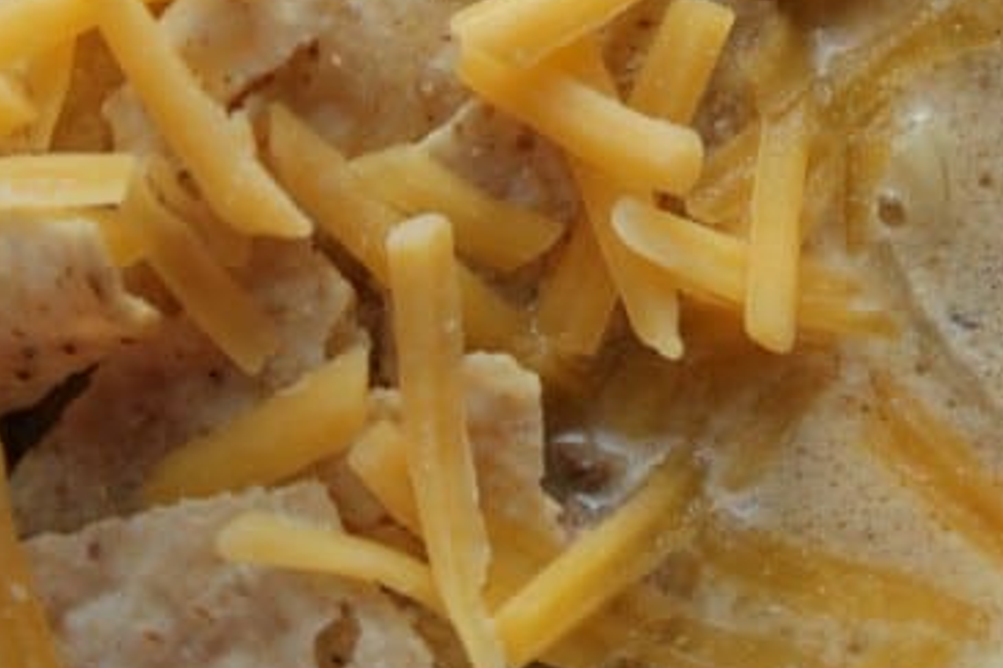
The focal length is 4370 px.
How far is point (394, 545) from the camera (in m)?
0.246
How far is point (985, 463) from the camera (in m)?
0.251
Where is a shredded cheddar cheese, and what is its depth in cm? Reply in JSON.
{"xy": [443, 432], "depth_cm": 24.1}
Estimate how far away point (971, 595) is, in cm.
25.0
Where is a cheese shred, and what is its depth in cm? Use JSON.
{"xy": [270, 435], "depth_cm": 24.5}
